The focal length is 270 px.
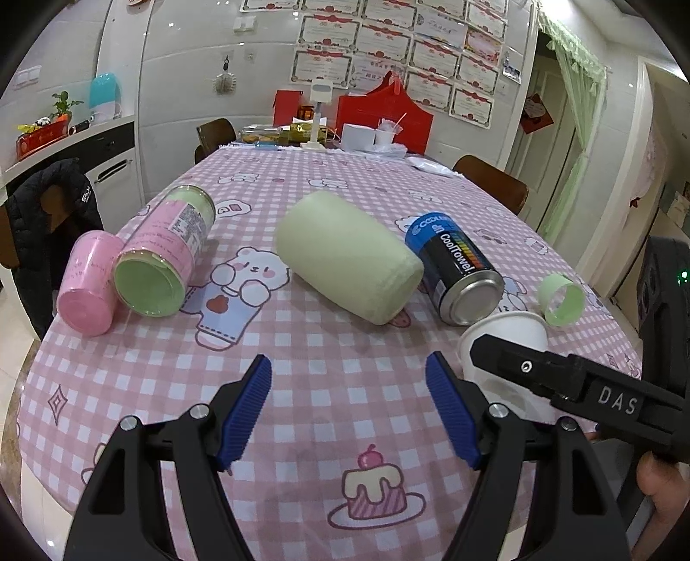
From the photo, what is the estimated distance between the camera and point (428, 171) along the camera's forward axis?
2.443 feet

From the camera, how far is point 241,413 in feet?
0.257

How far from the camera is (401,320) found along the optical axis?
226mm

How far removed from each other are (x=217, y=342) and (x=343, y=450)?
4.52 inches

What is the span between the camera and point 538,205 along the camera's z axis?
69.77 inches

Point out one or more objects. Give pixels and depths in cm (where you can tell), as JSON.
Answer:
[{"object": "pink cup", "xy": [88, 281]}, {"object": "table", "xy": [327, 367], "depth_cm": 17.8}]

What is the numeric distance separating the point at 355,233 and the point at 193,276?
6.25 inches

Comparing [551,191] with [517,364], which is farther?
[551,191]

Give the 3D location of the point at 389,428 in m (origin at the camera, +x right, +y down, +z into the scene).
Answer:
(0.026, 0.087, 0.149)

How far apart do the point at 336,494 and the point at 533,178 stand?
2.516 meters

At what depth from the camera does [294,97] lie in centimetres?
87.3

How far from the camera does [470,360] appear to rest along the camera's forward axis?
0.142 m

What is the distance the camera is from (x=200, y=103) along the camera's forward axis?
2.968 feet

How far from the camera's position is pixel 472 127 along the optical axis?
3.815 feet

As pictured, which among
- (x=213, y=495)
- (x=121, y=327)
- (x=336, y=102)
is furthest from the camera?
(x=336, y=102)

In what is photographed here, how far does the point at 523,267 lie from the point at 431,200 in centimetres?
23.9

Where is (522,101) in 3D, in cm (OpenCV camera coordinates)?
(105.8, -112.9, 103.2)

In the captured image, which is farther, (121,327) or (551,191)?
(551,191)
